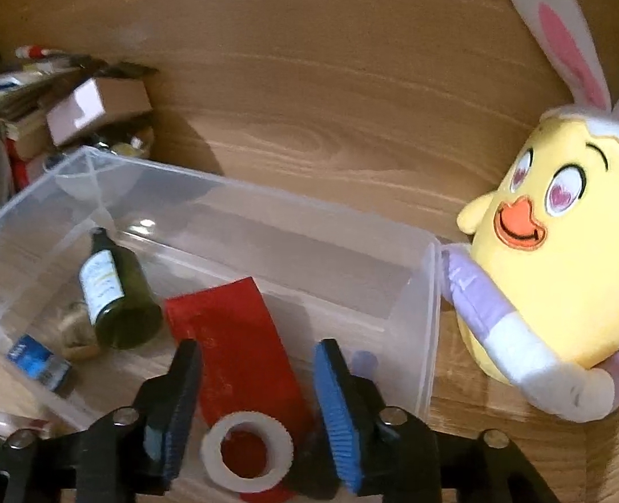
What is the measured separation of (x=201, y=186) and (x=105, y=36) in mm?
217

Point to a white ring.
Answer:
(248, 453)

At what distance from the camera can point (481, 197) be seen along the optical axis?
267 millimetres

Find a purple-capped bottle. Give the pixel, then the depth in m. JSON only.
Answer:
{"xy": [362, 364], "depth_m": 0.188}

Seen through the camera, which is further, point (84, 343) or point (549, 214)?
point (84, 343)

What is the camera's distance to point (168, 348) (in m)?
0.198

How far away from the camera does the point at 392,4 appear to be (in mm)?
201

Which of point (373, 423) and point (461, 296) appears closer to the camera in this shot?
point (373, 423)

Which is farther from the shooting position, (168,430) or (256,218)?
(256,218)

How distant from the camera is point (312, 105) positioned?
0.269 meters

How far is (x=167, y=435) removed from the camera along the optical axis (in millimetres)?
70

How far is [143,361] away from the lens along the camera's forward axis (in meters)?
0.188

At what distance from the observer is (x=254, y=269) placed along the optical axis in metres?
0.249

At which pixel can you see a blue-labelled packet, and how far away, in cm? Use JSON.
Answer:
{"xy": [39, 361], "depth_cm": 15.9}

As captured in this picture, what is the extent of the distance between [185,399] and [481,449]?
80mm

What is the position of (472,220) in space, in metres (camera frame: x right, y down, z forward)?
(0.134, -0.026, 0.266)

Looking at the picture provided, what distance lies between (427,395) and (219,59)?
0.281 m

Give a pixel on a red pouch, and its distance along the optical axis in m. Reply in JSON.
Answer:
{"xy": [239, 341], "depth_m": 0.185}

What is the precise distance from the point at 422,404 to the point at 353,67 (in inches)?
9.06

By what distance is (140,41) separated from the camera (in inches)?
10.06

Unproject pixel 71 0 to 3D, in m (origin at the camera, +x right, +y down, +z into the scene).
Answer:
(-0.227, -0.263, 0.228)
